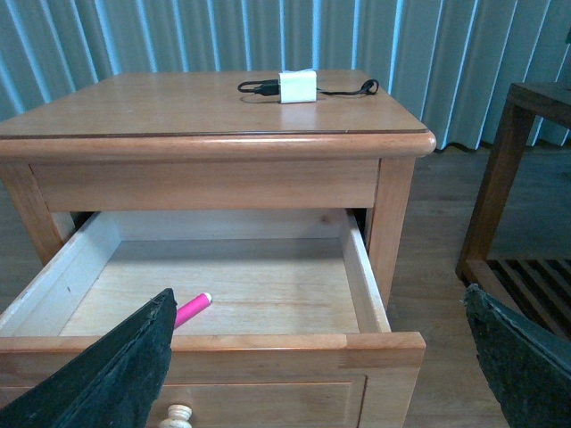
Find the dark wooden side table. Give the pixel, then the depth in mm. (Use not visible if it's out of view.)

(492, 178), 768 mm

